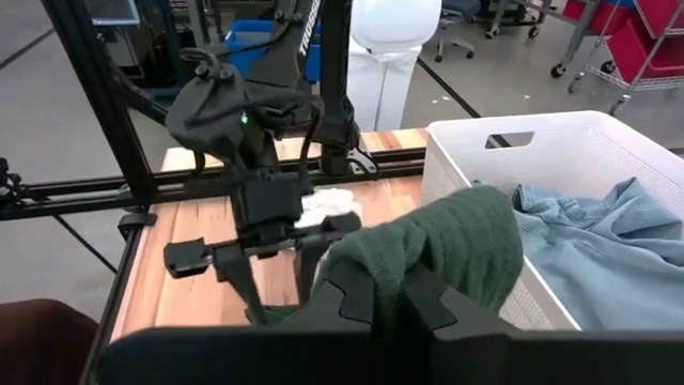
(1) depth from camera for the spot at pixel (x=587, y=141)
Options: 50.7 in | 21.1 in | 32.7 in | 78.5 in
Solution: 21.1 in
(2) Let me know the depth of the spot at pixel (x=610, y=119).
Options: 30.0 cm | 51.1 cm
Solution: 51.1 cm
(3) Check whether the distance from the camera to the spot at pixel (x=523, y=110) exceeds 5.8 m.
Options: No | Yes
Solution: No
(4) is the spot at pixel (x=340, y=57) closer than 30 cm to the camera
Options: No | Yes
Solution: No
